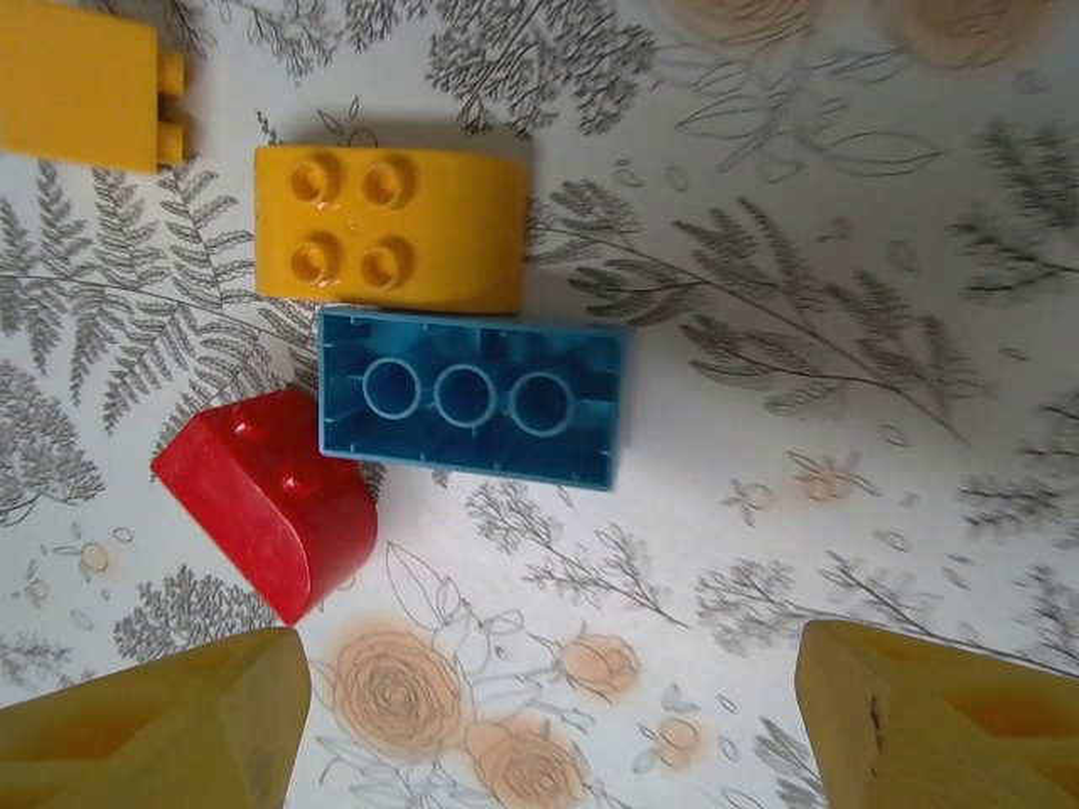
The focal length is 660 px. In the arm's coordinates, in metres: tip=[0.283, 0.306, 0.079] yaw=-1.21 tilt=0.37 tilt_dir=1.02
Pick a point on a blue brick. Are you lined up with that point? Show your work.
Blue brick: pixel (469, 395)
Where the gripper would land: (611, 516)
Error right in the picture ≈ -0.027 m
Error up in the picture ≈ 0.031 m
Picture right, in the arm's axes = (cos(yaw), sin(yaw)) = (cos(-1.21), sin(-1.21)) = (0.353, -0.936)
Picture up, in the arm's axes = (-sin(yaw), cos(yaw)) = (0.936, 0.353)
Move = error right * picture right + error up * picture up = -0.027 * (0.353, -0.936) + 0.031 * (0.936, 0.353) = (0.019, 0.036) m
Goal = tip + move = (0.283, 0.306) + (0.019, 0.036) = (0.302, 0.342) m
Length of the move = sqrt(0.019^2 + 0.036^2) = 0.041 m
Lined up (within 0.02 m)? 0.041 >= 0.02, so no
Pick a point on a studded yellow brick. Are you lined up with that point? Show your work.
Studded yellow brick: pixel (85, 75)
Where the gripper would land: (611, 516)
Error right in the picture ≈ -0.109 m
Error up in the picture ≈ 0.100 m
Picture right, in the arm's axes = (cos(yaw), sin(yaw)) = (cos(-1.21), sin(-1.21)) = (0.353, -0.936)
Picture up, in the arm's axes = (-sin(yaw), cos(yaw)) = (0.936, 0.353)
Move = error right * picture right + error up * picture up = -0.109 * (0.353, -0.936) + 0.100 * (0.936, 0.353) = (0.055, 0.137) m
Goal = tip + move = (0.283, 0.306) + (0.055, 0.137) = (0.338, 0.443) m
Length of the move = sqrt(0.055^2 + 0.137^2) = 0.148 m
Lined up (within 0.02 m)? 0.148 >= 0.02, so no
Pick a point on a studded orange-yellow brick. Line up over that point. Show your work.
Studded orange-yellow brick: pixel (395, 228)
Where the gripper would land: (611, 516)
Error right in the picture ≈ -0.040 m
Error up in the picture ≈ 0.066 m
Picture right, in the arm's axes = (cos(yaw), sin(yaw)) = (cos(-1.21), sin(-1.21)) = (0.353, -0.936)
Picture up, in the arm's axes = (-sin(yaw), cos(yaw)) = (0.936, 0.353)
Move = error right * picture right + error up * picture up = -0.040 * (0.353, -0.936) + 0.066 * (0.936, 0.353) = (0.048, 0.061) m
Goal = tip + move = (0.283, 0.306) + (0.048, 0.061) = (0.331, 0.367) m
Length of the move = sqrt(0.048^2 + 0.061^2) = 0.078 m
Lined up to begin with (within 0.02 m)? 0.078 >= 0.02, so no
